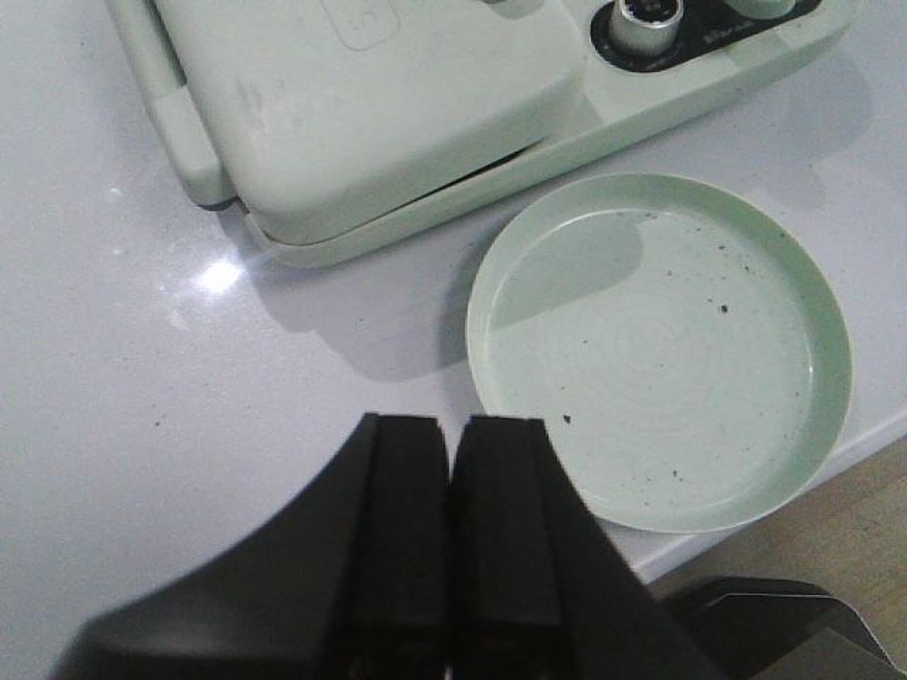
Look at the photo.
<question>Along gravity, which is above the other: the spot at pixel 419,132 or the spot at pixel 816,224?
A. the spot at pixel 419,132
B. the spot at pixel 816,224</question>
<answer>A</answer>
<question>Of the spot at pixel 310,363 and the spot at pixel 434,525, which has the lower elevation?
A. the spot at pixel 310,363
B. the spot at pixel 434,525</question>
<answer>A</answer>
